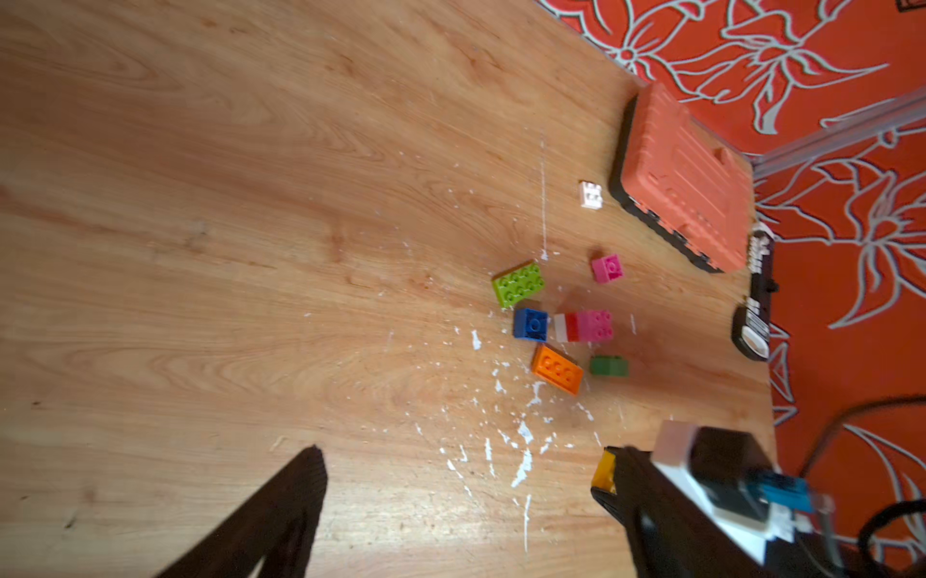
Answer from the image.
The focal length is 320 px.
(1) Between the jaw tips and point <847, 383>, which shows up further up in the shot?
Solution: Point <847, 383>
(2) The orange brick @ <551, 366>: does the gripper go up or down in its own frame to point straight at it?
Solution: Down
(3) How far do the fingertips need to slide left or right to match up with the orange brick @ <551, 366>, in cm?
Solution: Right: 9.6 cm
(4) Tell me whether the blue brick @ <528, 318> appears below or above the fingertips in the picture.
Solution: Above
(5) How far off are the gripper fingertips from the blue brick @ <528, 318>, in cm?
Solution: 28.0 cm
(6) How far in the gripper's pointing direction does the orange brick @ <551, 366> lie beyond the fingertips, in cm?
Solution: 22.9 cm
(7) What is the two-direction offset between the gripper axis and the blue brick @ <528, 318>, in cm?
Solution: Right: 6.9 cm, down: 11.4 cm
